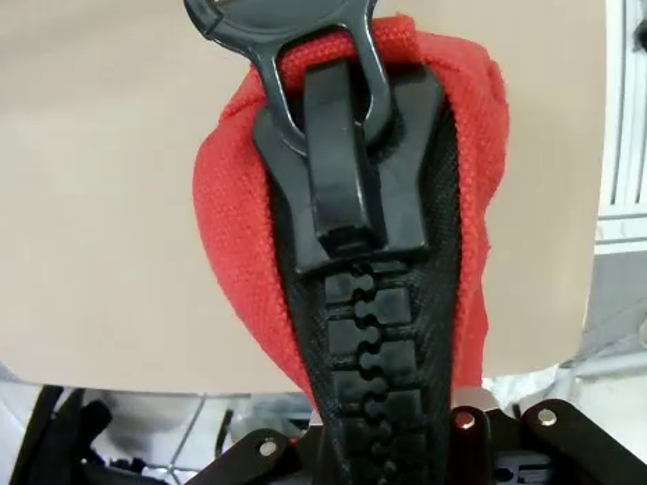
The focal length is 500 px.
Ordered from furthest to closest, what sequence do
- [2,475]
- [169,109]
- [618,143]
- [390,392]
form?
[2,475] > [618,143] > [169,109] > [390,392]

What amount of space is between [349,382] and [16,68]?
0.386 metres

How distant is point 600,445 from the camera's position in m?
0.087

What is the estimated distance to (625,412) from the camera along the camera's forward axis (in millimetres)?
1347

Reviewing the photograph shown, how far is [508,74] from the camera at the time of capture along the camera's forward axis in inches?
11.84

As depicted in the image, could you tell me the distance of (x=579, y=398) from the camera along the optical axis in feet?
4.727

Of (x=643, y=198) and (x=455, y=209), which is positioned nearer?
(x=455, y=209)

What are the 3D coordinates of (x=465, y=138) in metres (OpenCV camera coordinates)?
(0.024, -0.018, 0.083)

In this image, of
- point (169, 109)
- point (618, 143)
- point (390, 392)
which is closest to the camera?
point (390, 392)

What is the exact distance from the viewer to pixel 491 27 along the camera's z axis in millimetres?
288

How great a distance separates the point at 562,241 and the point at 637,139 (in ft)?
0.639

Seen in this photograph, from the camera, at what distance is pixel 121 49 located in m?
0.317

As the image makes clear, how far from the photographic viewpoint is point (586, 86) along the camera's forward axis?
0.297 meters

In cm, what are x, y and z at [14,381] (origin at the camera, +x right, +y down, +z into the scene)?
(-136.6, 61.3, 188.3)

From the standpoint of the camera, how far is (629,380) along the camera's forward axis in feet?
4.687

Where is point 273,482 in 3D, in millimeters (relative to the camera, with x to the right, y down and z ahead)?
(-11, 50, 98)

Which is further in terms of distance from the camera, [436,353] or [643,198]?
[643,198]

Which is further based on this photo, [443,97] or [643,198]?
[643,198]

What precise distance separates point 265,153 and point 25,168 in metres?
0.372

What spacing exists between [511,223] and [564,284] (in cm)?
7.5

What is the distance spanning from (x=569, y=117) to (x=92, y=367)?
477mm

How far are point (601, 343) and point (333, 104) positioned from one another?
1648mm

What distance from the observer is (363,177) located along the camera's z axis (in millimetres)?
72
